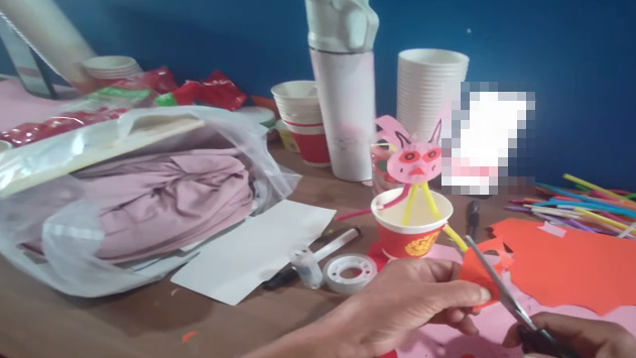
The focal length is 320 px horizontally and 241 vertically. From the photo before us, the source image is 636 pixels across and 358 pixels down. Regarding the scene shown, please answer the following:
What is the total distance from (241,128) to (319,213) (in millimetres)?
146

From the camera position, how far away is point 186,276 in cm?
34.3

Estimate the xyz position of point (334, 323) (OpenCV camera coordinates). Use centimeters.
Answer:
(0.6, 10.8, 16.6)

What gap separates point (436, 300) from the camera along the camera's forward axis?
0.157 metres

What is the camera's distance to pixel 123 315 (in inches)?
12.47

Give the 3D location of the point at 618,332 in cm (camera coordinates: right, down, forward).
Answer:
(17.8, 11.6, 12.9)

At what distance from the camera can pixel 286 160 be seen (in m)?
0.565

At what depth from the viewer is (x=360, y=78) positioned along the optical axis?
1.261ft

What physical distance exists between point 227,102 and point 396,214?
16.40 inches

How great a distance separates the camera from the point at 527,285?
256mm

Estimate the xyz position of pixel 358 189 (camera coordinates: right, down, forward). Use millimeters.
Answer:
(55, 17, 452)

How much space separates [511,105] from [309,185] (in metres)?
0.306

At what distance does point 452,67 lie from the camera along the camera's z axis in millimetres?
367

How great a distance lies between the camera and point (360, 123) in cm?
41.9

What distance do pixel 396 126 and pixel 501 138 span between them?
255 mm

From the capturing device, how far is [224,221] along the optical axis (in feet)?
1.252
